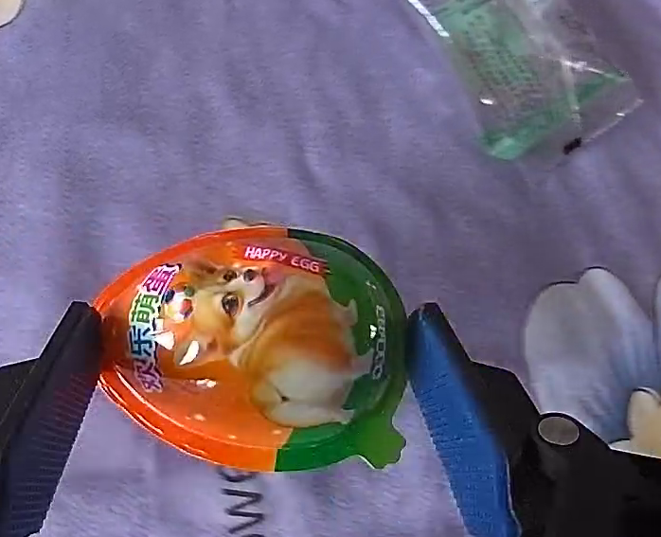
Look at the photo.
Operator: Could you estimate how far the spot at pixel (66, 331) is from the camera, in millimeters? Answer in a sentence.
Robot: From the lens, the spot at pixel (66, 331) is about 101 mm away.
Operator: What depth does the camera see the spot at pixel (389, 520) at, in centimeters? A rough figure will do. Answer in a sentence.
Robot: Seen from the camera, the spot at pixel (389, 520) lies at a depth of 15 cm.
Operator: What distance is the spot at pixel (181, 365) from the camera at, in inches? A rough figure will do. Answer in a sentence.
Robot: The distance from the camera to the spot at pixel (181, 365) is 4 in.
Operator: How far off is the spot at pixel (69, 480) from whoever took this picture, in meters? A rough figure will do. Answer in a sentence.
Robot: The camera is separated from the spot at pixel (69, 480) by 0.13 m.
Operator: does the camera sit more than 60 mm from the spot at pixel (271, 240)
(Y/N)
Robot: Y
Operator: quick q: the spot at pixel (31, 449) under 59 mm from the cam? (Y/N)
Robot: N
